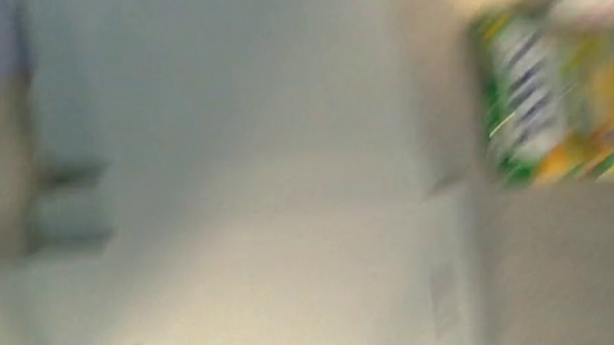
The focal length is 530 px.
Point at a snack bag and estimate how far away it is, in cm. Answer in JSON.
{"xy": [554, 85], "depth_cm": 39.6}
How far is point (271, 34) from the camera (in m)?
0.312
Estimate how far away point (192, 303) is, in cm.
26.1
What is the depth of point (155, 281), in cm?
25.4
